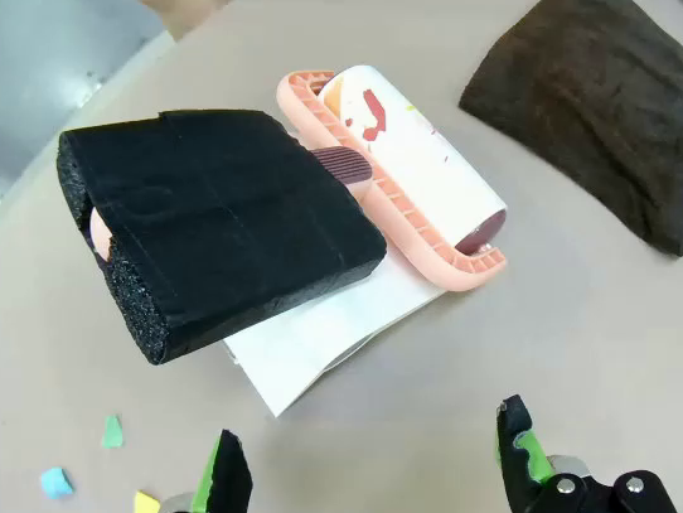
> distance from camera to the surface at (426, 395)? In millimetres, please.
232
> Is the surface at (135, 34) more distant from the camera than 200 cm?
no
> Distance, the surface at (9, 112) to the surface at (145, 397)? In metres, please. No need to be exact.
1.19
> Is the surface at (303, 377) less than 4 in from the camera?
no
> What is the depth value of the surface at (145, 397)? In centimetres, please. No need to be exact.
25
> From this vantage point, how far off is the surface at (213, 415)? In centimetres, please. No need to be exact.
24
